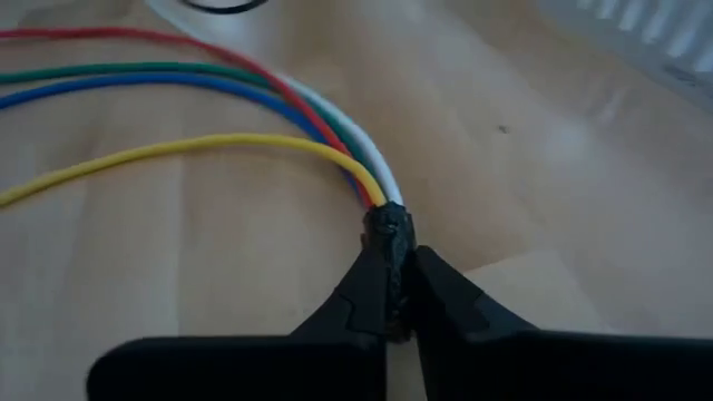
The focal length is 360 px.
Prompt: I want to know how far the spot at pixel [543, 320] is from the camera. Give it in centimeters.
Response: 11.8 cm or so.

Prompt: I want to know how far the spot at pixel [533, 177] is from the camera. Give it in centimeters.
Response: 16.0 cm or so.

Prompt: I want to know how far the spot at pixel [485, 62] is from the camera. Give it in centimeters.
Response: 21.7 cm or so.

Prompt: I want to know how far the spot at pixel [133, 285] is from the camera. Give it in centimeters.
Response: 14.2 cm or so.

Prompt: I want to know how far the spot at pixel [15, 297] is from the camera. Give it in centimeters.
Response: 14.4 cm or so.

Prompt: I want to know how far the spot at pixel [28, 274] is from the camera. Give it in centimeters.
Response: 15.1 cm or so.

